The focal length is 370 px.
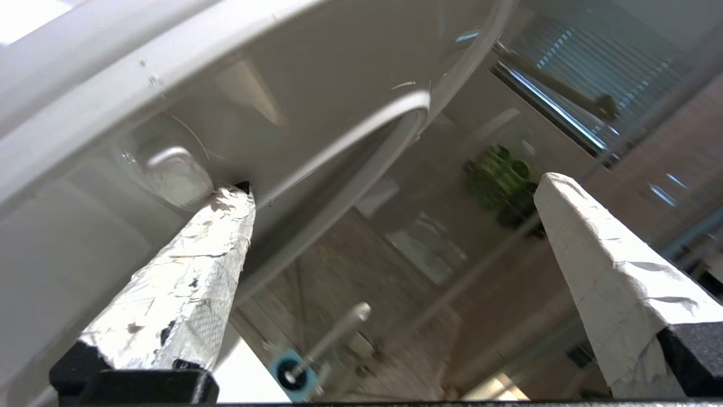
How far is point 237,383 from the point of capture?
0.43 metres
